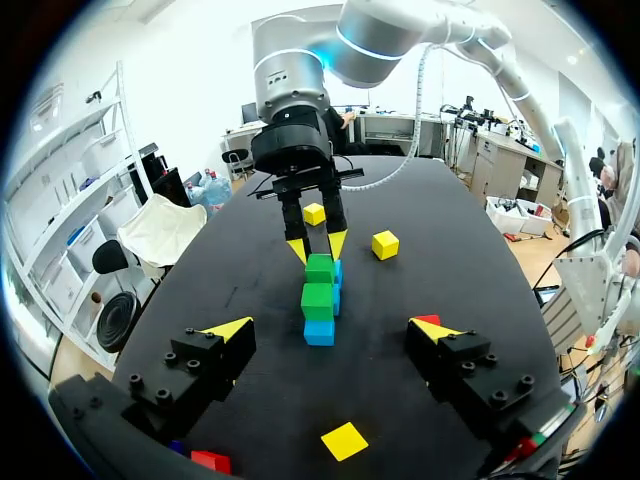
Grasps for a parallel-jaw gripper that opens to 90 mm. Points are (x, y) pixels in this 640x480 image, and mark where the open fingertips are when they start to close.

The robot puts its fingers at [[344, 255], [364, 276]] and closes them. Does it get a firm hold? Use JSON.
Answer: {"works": false, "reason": "misses"}

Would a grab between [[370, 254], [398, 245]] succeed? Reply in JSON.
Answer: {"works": true}

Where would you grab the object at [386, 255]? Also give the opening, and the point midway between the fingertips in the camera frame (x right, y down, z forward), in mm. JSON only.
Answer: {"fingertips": [[363, 245], [405, 254]], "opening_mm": 70, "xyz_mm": [88, 9, 331]}

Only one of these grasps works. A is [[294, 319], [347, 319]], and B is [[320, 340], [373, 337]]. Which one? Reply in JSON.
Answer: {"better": "A", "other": "slips"}

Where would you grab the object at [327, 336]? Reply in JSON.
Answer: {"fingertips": [[296, 316], [345, 316]]}

